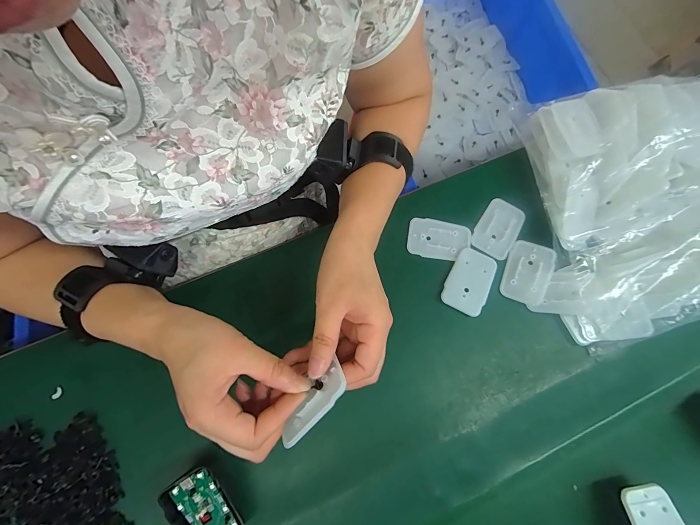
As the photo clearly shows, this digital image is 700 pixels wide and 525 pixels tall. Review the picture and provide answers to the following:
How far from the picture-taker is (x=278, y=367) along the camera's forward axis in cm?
23.1

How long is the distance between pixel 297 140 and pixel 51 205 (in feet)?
0.495

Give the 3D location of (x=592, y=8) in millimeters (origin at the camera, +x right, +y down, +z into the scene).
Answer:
(1021, -1068, 1325)

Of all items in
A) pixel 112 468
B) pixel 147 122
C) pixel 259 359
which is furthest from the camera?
pixel 112 468

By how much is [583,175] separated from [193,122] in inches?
14.26

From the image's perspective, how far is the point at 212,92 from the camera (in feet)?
0.619

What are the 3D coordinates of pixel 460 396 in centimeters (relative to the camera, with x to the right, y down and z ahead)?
(10.8, 13.1, 30.8)

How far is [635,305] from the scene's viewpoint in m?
0.306

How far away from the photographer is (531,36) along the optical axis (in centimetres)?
63.8

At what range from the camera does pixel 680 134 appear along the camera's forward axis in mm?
299

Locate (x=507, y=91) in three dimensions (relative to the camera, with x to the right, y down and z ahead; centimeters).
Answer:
(33.2, -36.1, 66.3)

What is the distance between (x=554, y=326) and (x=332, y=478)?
26.7 cm

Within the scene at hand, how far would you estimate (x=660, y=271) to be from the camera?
0.301 m

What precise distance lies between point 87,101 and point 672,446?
54.2cm

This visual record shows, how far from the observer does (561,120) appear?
337 millimetres

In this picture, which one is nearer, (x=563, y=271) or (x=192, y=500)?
(x=192, y=500)

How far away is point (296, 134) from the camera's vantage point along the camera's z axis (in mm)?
216

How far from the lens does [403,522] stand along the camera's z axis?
0.280 metres

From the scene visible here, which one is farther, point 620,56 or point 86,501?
point 620,56

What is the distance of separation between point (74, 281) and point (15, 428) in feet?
0.548

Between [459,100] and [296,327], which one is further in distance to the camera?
[459,100]

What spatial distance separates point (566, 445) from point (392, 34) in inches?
15.63

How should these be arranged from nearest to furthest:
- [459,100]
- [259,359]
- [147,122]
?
[147,122], [259,359], [459,100]
